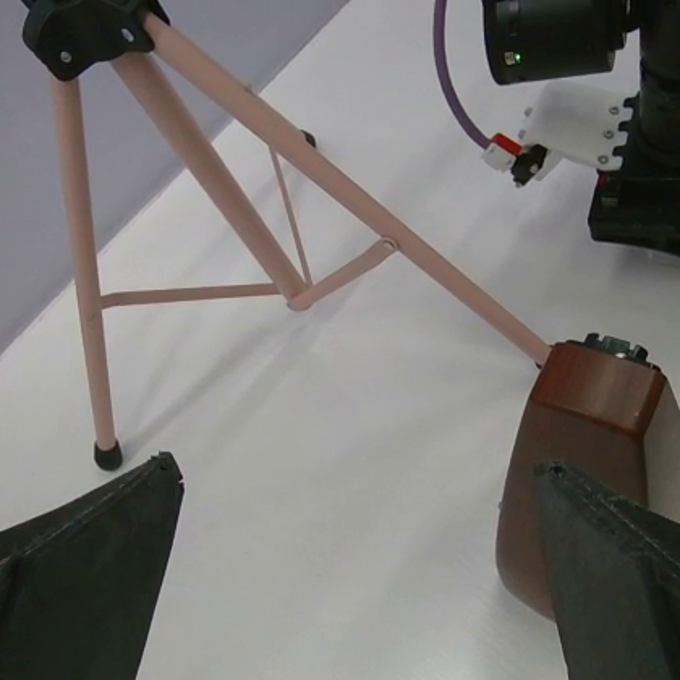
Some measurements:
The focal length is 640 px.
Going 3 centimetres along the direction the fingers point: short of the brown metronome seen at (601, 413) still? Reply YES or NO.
YES.
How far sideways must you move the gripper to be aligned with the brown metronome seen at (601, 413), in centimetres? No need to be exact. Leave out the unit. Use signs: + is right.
8
